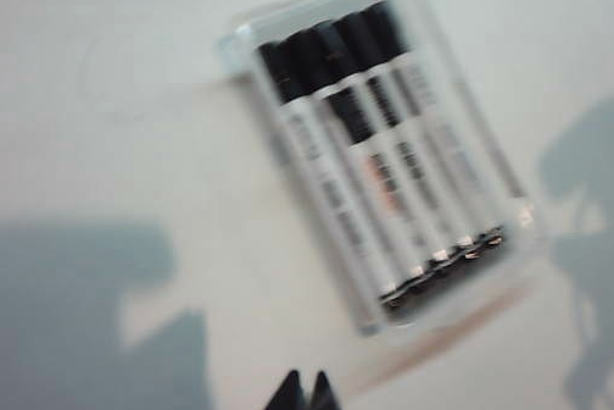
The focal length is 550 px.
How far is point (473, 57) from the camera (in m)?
0.324
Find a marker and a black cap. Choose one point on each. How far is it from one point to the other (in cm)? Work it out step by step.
Marker: at (328, 182), depth ~ 26.4 cm
Black cap: at (288, 84), depth ~ 26.6 cm
Gap across the image ~ 5.1 cm
Depth gap = 26.6 - 26.4 = 0.2 cm
Distance = sqrt(gap across the image**2 + depth gap**2) = sqrt(5.1**2 + 0.2**2) = 5.1 cm
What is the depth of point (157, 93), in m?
0.263
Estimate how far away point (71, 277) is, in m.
0.235
